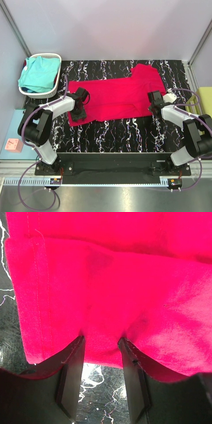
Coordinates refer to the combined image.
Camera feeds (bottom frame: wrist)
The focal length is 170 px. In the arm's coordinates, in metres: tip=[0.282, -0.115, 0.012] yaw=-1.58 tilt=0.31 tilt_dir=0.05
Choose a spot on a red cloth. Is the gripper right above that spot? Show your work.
Red cloth: at (130, 278)
Where the gripper would land: (102, 341)
Offset right in the image ≈ 0.018 m
Offset up in the image ≈ 0.057 m
Image right, in the arm's axes = (cos(yaw), sin(yaw)) = (cos(-1.58), sin(-1.58)) = (-0.009, -1.000)
Image up, in the arm's axes = (-sin(yaw), cos(yaw)) = (1.000, -0.009)
Move = offset right × image right + offset up × image up = 0.018 × (-0.009, -1.000) + 0.057 × (1.000, -0.009) = (0.057, -0.019) m
Goal = tip + move = (0.282, -0.115) + (0.057, -0.019) = (0.339, -0.134) m
Length of the move = √(0.057² + (-0.019)²) = 0.060 m
Lined up (within 0.02 m)? 0.060 ≥ 0.02, so no
